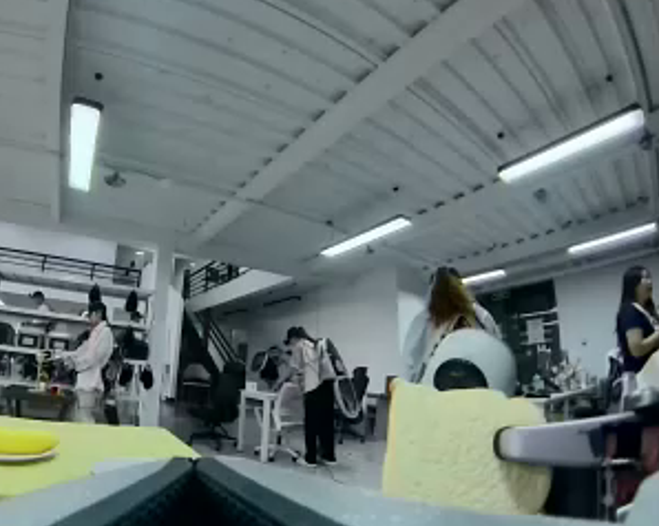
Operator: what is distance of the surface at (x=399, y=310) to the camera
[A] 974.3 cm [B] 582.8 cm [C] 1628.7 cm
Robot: B
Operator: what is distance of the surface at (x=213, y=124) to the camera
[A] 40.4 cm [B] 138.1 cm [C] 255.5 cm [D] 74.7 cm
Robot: C
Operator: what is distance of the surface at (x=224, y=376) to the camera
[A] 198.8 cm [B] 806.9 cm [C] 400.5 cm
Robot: C
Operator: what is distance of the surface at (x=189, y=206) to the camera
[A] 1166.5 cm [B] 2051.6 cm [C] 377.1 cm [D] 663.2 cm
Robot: C
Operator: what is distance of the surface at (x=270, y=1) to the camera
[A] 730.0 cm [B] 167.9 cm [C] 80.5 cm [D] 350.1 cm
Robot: B
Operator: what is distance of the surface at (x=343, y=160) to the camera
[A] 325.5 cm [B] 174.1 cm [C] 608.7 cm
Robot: A
